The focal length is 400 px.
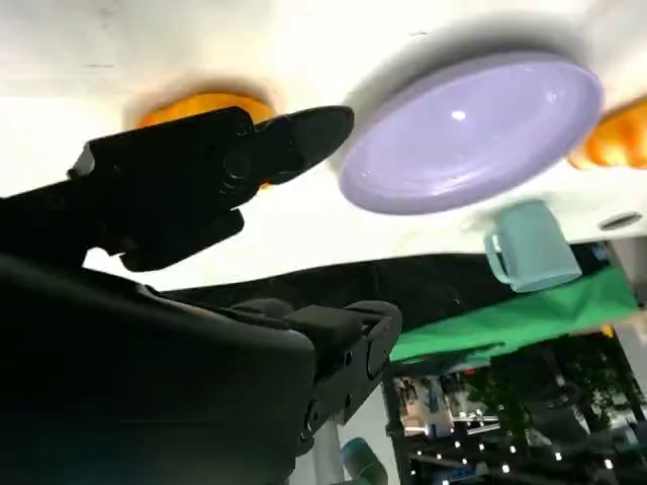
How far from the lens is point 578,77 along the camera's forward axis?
24.6 centimetres

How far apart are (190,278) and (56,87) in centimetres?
35.5

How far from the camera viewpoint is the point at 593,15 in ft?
0.75

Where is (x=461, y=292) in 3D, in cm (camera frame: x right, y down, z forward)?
(35.5, 11.9, 102.0)

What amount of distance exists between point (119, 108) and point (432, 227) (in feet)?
1.28

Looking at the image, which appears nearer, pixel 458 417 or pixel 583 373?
pixel 583 373

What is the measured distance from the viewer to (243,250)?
478 mm

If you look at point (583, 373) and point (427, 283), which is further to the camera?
point (583, 373)

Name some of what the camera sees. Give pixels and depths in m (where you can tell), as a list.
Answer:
- plate [470,130]: 0.314 m
- orange bun [203,106]

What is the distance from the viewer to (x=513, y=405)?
15.106 feet

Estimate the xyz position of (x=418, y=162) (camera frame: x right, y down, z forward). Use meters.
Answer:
(0.082, -0.073, 0.344)

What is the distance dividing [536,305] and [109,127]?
42.30 inches

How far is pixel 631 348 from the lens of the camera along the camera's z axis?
216.8 cm

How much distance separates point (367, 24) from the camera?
20.9cm

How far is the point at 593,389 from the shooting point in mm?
3974

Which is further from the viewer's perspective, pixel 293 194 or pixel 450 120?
pixel 293 194

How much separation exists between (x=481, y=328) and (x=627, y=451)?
15.323 feet

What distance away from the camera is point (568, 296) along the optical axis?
1042mm
